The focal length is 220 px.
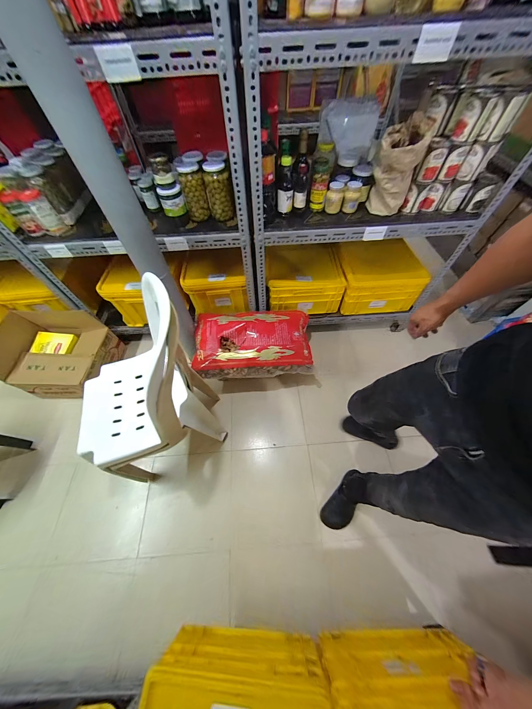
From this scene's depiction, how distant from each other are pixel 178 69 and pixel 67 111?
11.45 inches

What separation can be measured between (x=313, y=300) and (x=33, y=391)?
5.448ft

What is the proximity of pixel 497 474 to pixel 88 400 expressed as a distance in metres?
1.15

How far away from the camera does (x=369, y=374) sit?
134.5 cm

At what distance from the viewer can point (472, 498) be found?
16.54 inches

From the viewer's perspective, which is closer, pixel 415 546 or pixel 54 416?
pixel 415 546

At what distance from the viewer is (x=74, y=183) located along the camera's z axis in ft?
3.32

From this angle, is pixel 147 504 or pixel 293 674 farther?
pixel 147 504

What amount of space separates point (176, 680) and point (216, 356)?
3.045 ft

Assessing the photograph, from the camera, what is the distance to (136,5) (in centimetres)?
57.3

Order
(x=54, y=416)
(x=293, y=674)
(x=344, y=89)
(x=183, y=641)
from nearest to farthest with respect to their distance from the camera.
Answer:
(x=293, y=674) → (x=183, y=641) → (x=54, y=416) → (x=344, y=89)

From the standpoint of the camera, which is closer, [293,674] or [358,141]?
[293,674]

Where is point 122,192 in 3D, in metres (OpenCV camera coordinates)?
(-0.468, -0.526, 0.729)

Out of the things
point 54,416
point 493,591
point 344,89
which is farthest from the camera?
point 344,89

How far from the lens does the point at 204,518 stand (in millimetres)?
1012

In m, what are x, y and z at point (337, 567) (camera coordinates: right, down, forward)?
(0.296, 0.881, 0.927)

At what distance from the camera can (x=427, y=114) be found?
0.74 meters

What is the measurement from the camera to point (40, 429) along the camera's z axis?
4.142 feet

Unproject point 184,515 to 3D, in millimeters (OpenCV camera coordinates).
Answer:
(-371, 735, 1021)

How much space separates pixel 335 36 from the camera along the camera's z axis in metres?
0.53

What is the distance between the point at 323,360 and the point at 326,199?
81.5cm

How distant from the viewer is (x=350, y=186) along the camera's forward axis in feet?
2.90

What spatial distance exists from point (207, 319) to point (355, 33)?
1020 millimetres
